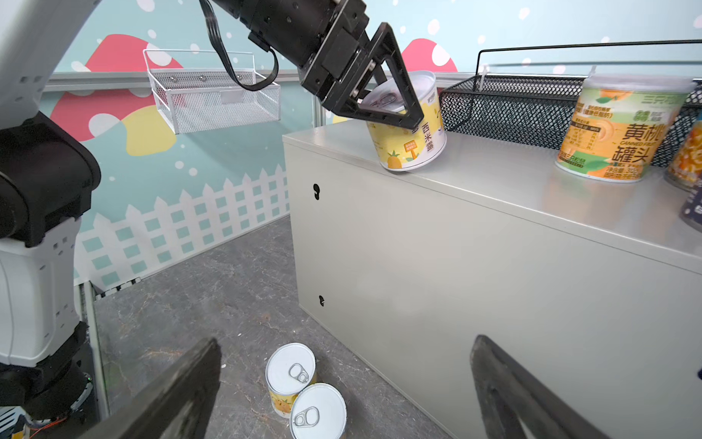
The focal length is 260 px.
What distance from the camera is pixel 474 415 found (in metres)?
0.339

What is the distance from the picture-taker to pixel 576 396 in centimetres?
24.5

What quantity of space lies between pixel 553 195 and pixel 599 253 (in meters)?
0.059

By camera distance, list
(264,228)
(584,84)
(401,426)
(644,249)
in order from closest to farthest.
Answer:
1. (644,249)
2. (584,84)
3. (401,426)
4. (264,228)

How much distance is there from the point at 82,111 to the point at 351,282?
0.639 m

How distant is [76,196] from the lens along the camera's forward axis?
256mm

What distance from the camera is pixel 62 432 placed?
36.4cm

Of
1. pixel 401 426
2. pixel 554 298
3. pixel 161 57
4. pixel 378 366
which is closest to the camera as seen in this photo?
pixel 554 298

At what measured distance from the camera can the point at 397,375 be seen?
419 mm

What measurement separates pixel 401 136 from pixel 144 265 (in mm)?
786

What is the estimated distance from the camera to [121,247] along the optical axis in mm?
640

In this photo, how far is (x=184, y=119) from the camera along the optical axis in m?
0.519

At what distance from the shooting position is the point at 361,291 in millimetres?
399

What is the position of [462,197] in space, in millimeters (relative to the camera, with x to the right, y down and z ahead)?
(105, -20, 243)

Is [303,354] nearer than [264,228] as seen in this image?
Yes

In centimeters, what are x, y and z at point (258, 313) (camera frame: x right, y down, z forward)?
(-20.0, 18.7, 55.4)

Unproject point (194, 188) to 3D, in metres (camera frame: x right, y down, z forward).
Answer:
(-0.446, -0.083, 0.717)

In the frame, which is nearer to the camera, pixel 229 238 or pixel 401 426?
pixel 401 426

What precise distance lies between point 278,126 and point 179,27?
1.091ft

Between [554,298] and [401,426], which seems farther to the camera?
[401,426]

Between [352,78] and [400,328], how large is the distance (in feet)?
1.032

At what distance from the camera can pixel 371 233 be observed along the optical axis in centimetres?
34.0

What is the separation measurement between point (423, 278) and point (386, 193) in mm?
105
